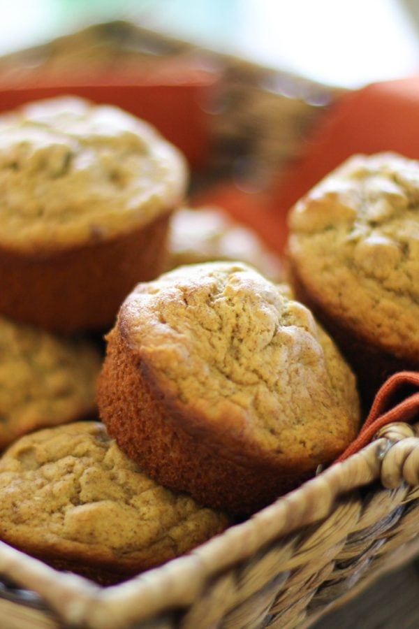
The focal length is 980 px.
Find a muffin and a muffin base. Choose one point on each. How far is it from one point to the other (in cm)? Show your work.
Muffin: pixel (225, 386), depth ≈ 25.1 cm
Muffin base: pixel (181, 446), depth ≈ 25.2 cm
Gap across the image ≈ 1.9 cm
Depth gap = 25.2 - 25.1 = 0.1 cm
Total distance = sqrt(gap across the image^2 + depth gap^2) = sqrt(1.9^2 + 0.1^2) = 1.9 cm
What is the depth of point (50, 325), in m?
0.326
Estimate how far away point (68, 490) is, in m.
0.264
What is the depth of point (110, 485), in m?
0.265
